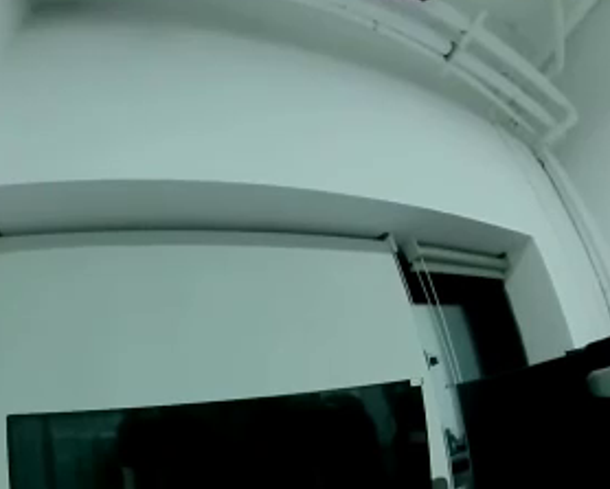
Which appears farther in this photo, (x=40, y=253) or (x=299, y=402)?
(x=40, y=253)

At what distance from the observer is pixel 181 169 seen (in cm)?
80.4

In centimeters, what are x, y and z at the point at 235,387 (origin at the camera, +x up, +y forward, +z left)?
(-32.2, 70.4, 14.3)

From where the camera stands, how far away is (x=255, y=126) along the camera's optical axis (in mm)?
1042

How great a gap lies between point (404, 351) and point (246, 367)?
0.515m

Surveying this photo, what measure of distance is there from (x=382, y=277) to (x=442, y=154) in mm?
714

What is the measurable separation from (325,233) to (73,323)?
2.666ft

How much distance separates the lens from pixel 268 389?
74.1cm

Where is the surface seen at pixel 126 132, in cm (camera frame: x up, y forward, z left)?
(32.3, 81.1, 43.9)

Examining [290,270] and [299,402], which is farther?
[290,270]

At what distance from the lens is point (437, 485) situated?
1.994 ft

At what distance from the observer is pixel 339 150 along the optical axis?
1.155m

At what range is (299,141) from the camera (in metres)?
1.086

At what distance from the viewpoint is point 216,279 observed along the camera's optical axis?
2.757ft

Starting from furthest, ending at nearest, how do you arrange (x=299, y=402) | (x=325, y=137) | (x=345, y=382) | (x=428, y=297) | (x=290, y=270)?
1. (x=428, y=297)
2. (x=325, y=137)
3. (x=290, y=270)
4. (x=345, y=382)
5. (x=299, y=402)

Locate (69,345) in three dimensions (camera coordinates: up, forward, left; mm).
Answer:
(-199, 568, 501)

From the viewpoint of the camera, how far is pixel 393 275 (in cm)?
117.1

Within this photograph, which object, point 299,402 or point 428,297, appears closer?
point 299,402

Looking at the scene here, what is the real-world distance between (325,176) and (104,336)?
752 millimetres

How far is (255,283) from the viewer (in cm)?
89.0

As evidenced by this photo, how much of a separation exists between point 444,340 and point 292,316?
2.686 feet

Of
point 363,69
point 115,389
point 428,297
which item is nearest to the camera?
point 115,389

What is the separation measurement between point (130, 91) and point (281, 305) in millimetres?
786
